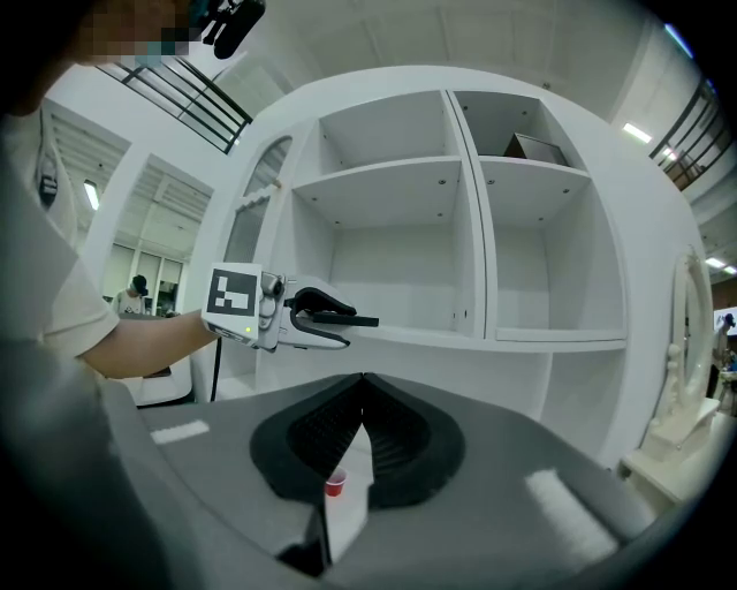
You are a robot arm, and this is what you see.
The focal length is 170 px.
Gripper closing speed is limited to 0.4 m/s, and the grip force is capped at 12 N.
Q: quick check: the shelf seen at (x=461, y=338) or the point at (x=245, y=163) closer to cam? Reply in plain English.
A: It looks like the shelf seen at (x=461, y=338) is nearer.
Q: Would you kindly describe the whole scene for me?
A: A wide, fisheye view looks past a dark gripper towards a tall white unit with mostly empty compartments. On the left, a person in a light top reaches out with a second gripper that has a black-and-white square marker on it. Other people can be seen in the background on both sides, under bright ceiling lights.
Q: Compute the depth of the point at (x=339, y=263) in camera coordinates. Reply in plain English.
A: Roughly 59.1 cm from the viewpoint.
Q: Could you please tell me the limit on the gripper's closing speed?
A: 0.4 m/s
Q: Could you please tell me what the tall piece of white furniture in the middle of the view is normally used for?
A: Storing or displaying things
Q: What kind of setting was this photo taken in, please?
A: A bright indoor room with white walls
Q: Range to the point at (x=342, y=269)? Reply in plain English.
A: Maybe 58.3 cm.
Q: Work out how far the point at (x=285, y=235) is from the camera's viewpoint. Reply in plain English.
A: Somewhere near 39.3 cm.
